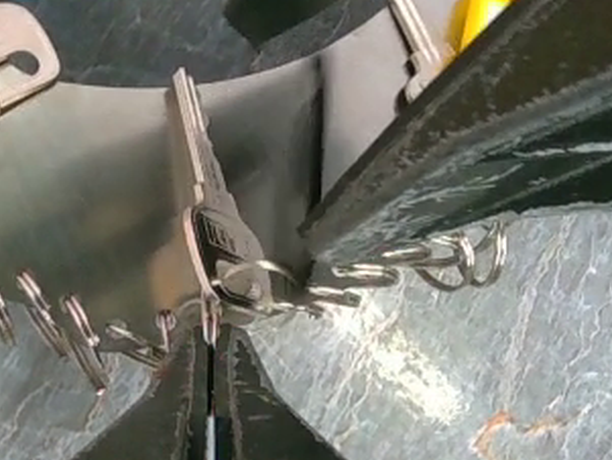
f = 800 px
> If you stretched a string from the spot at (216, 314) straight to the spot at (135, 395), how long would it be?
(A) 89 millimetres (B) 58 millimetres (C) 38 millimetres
B
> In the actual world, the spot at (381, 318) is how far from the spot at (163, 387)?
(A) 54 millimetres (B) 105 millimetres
B
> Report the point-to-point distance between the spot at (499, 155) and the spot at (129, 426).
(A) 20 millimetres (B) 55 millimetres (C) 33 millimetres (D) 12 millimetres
B
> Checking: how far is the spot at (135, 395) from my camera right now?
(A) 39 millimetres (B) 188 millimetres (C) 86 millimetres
B
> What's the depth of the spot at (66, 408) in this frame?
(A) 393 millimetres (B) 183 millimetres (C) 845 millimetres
B
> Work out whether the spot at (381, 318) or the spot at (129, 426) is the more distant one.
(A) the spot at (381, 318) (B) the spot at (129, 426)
A
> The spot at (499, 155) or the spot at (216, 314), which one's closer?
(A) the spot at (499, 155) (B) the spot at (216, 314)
A
